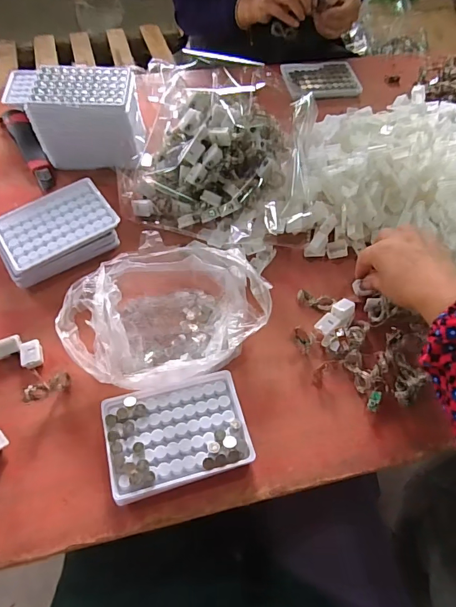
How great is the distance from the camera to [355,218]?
0.536 m

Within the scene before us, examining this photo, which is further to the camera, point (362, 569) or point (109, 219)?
point (109, 219)

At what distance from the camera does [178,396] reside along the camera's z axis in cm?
41.0

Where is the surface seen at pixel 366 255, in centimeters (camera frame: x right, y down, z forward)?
(15.5, -5.3, 46.0)

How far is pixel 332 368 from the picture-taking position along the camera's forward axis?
1.483 feet

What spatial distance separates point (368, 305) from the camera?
49.4 centimetres

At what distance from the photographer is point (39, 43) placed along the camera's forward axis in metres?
1.641

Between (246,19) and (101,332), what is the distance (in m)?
0.714

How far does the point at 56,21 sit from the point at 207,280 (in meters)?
2.037

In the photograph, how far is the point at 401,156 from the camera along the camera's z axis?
0.549m

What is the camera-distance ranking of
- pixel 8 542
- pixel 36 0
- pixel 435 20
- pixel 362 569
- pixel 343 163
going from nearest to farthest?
pixel 8 542, pixel 362 569, pixel 343 163, pixel 435 20, pixel 36 0

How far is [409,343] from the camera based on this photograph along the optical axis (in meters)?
0.462

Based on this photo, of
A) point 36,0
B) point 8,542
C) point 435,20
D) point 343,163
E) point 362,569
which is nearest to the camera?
point 8,542

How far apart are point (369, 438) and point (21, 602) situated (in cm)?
76.7

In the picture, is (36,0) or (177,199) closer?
(177,199)

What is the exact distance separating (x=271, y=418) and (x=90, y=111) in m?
0.450

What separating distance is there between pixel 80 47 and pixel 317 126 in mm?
1403

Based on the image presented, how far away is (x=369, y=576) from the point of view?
41.2 cm

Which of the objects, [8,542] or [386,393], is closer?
[8,542]

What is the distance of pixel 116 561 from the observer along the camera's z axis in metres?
0.421

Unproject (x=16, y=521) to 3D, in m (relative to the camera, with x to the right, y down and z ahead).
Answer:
(-0.187, 0.194, 0.365)

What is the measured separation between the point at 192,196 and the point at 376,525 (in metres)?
0.454

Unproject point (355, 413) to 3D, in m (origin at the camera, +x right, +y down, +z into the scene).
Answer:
(0.134, 0.116, 0.426)
